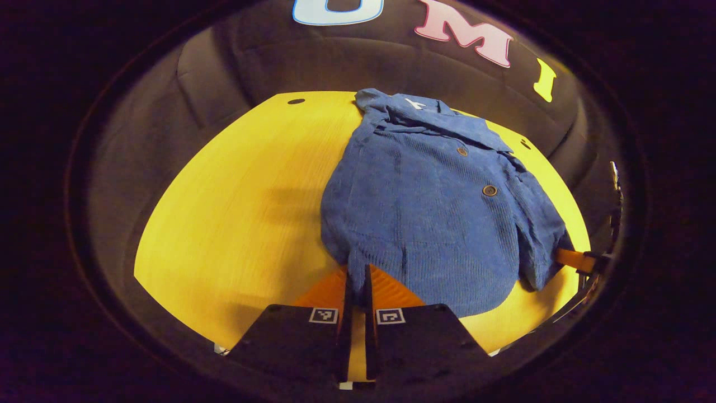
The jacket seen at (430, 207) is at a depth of 8.4 in.
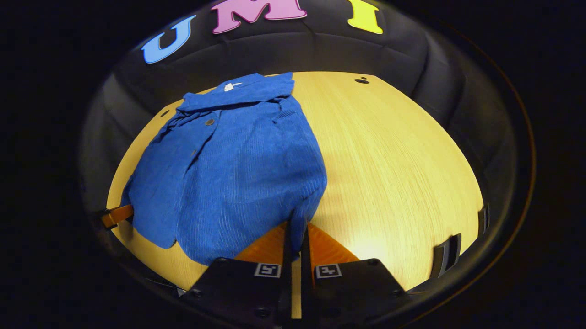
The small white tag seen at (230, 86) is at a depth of 17.3 in.
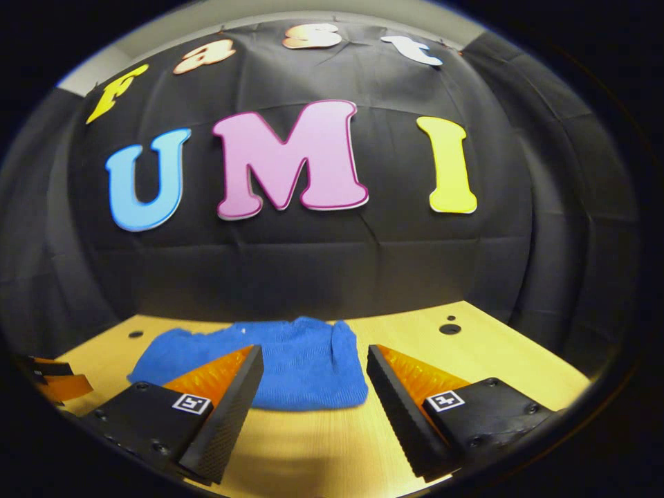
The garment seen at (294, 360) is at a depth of 14.8 in.
